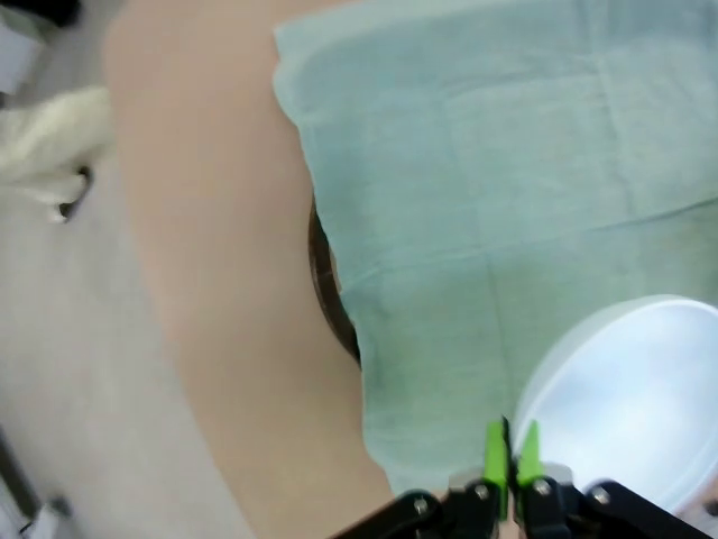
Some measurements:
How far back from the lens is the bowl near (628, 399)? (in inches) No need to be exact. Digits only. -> 5
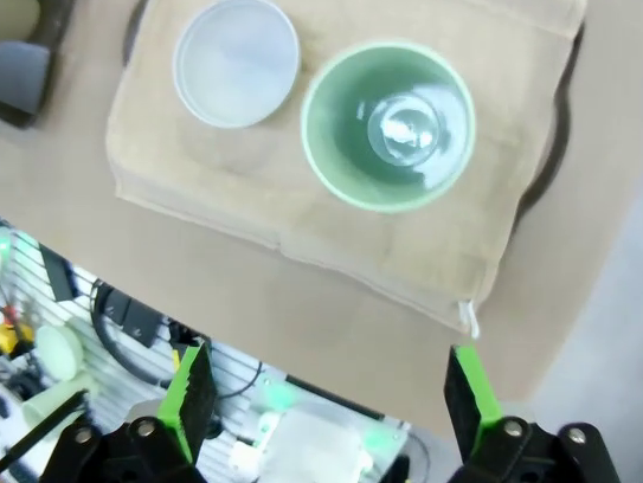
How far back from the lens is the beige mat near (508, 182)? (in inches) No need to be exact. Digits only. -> 13
